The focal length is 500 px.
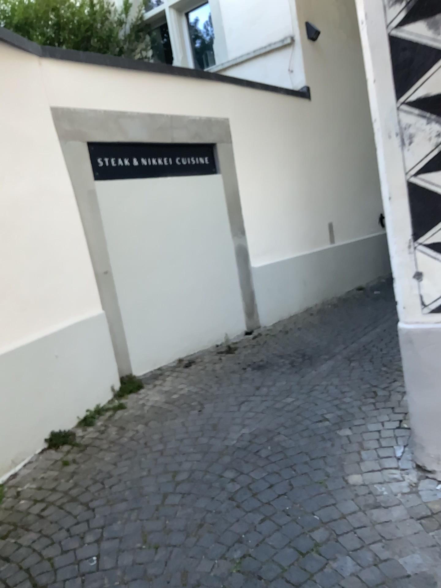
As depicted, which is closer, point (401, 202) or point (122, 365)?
point (401, 202)

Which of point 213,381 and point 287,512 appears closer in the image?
point 287,512

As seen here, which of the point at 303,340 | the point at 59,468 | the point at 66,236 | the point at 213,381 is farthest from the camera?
the point at 303,340

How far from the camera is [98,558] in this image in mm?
1893

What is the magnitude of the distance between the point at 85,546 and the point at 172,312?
8.24ft

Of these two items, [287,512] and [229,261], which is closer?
[287,512]

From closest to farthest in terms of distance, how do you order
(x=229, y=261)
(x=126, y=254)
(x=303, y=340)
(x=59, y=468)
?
(x=59, y=468), (x=126, y=254), (x=303, y=340), (x=229, y=261)

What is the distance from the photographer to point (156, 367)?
415 centimetres

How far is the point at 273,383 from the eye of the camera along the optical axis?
3484 millimetres

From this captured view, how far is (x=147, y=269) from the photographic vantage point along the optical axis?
4141 millimetres

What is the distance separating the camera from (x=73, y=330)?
3.28 metres

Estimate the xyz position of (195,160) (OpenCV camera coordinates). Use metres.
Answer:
(-0.23, -1.19, 4.66)

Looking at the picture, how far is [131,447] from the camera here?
108 inches

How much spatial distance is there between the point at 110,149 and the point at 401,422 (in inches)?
114

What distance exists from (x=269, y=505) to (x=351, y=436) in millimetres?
669

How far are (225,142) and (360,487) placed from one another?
364cm

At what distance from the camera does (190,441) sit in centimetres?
273

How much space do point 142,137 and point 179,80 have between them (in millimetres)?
745

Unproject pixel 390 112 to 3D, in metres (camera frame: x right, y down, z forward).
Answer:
(0.65, -0.66, 1.87)

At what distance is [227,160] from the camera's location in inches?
193

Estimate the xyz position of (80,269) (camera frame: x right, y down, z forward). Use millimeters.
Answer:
(-981, -133, 3496)

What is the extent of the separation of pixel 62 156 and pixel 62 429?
73.2 inches

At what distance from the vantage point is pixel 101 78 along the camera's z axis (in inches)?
151
